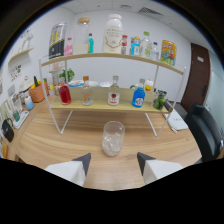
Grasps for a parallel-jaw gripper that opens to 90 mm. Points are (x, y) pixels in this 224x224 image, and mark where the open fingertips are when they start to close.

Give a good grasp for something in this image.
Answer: [[100, 132], [127, 136]]

